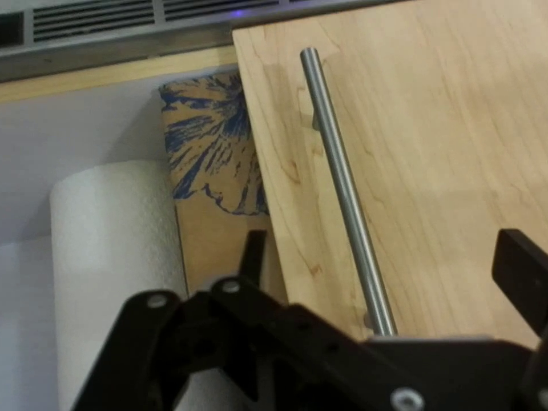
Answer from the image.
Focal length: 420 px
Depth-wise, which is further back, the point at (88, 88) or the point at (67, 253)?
The point at (67, 253).
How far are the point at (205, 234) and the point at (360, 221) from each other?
11.1 cm.
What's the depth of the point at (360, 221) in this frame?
21.6 cm.
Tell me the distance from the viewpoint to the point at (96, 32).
30.2 cm.
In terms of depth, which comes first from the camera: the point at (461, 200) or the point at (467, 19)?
The point at (461, 200).
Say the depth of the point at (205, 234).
28.0 cm.
